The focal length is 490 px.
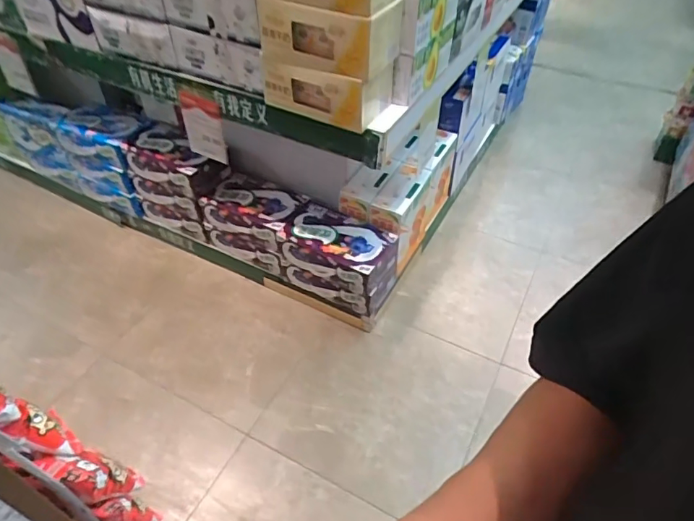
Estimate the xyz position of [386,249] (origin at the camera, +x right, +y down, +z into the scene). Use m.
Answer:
(0.122, -0.035, 1.535)

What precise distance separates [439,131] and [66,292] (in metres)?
1.400

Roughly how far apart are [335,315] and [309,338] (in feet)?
0.394

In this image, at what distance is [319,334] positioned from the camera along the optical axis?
65.78 inches

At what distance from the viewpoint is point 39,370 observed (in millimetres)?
1582

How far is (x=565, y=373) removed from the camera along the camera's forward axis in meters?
0.355

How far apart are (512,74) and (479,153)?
37.0 centimetres

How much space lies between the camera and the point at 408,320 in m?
1.716

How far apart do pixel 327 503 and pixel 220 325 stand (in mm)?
672

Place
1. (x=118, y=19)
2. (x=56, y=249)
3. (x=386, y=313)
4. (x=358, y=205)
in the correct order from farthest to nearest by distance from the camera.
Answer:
(x=56, y=249) > (x=386, y=313) > (x=358, y=205) > (x=118, y=19)

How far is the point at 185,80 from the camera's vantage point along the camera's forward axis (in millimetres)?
1313

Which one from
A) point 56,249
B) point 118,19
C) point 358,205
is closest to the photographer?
point 118,19

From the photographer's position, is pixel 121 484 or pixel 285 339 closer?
pixel 121 484

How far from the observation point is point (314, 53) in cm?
107.6

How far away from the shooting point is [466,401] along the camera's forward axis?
5.037 ft

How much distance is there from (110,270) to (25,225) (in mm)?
468

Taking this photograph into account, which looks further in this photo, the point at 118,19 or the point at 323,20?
the point at 118,19

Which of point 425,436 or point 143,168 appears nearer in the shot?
point 425,436

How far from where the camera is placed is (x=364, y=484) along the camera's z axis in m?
1.361

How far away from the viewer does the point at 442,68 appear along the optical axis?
1.309 meters

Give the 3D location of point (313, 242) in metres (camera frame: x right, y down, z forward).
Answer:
(-0.105, -0.058, 1.542)

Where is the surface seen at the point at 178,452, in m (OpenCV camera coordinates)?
(-0.478, 0.544, 1.399)

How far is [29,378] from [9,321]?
20.0 centimetres
